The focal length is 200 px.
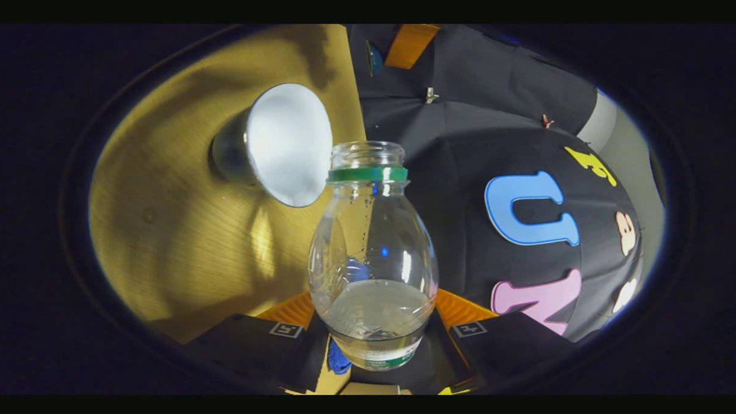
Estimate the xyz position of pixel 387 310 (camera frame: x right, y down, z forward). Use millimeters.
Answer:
(9, 55, 78)

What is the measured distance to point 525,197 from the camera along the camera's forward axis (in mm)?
431

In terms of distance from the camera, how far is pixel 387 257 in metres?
0.08

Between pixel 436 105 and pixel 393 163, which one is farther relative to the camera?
pixel 436 105

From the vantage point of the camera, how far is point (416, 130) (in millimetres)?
574

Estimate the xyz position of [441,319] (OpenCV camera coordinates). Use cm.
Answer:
(3.9, 6.8, 8.2)

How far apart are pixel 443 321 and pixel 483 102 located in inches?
27.95

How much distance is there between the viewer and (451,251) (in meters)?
0.51

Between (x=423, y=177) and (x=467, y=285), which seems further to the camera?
(x=423, y=177)

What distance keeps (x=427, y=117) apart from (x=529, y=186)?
409mm

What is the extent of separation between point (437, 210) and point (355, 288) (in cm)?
51.3

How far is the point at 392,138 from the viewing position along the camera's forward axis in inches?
24.02

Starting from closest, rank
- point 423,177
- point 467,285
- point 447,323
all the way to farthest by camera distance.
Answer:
1. point 447,323
2. point 467,285
3. point 423,177

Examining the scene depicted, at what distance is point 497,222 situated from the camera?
466 millimetres

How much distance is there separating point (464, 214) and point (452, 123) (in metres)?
0.33

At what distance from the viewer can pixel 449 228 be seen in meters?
0.53

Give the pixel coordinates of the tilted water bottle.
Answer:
(373, 258)

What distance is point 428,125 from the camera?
557 millimetres
